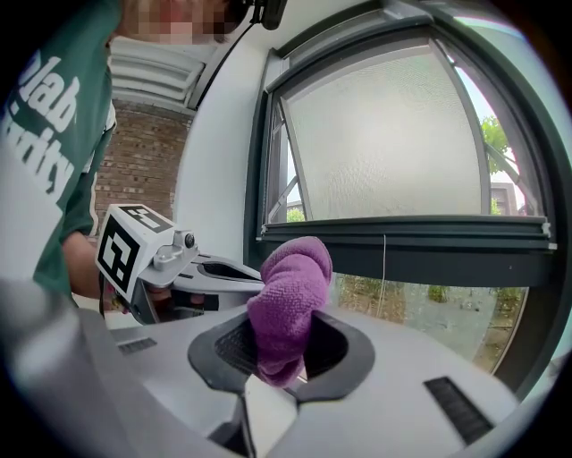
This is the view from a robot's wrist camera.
[request] For this image, determine the depth of the point at (387, 159).
[reply] 0.383 metres.
[request] By how much does the camera's distance to the point at (278, 151) exceed its distance to the point at (272, 230)?
[reply] 0.131 metres.
[request] From where this photo was taken, how far away is the point at (325, 197)?
[reply] 0.589 metres.
[request] Calculate the distance from the point at (387, 159) to the point at (201, 287).
[reply] 0.606 metres.
[request] Which is the more faraway one, the point at (340, 111) or the point at (201, 287)?
[reply] The point at (340, 111).
[request] Tell me the distance from the viewpoint to the point at (348, 153).
[reply] 0.475 metres.
[request] Can you estimate how far the point at (340, 111) is from the point at (325, 197)?
[reply] 0.391 metres.
[request] Please determine how far apart the point at (272, 230) and the point at (278, 151) are.
[reply] 0.406 metres.
